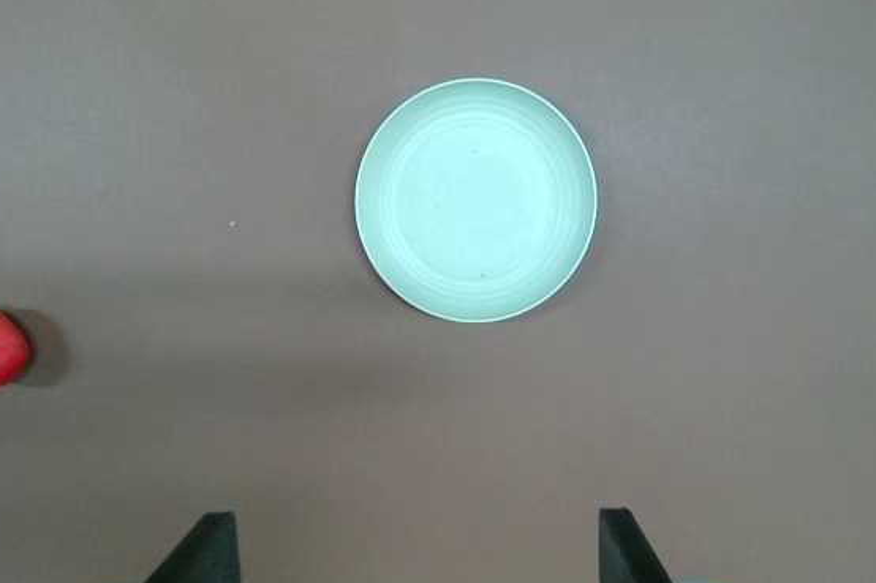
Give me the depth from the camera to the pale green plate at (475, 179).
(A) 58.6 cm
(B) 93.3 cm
A
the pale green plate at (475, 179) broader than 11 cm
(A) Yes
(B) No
A
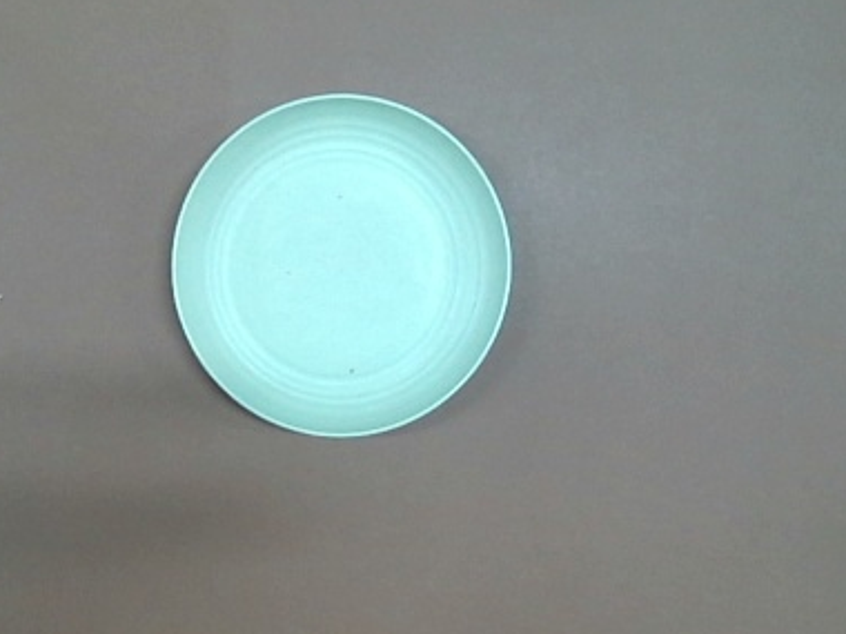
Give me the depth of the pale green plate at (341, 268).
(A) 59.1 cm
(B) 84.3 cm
A
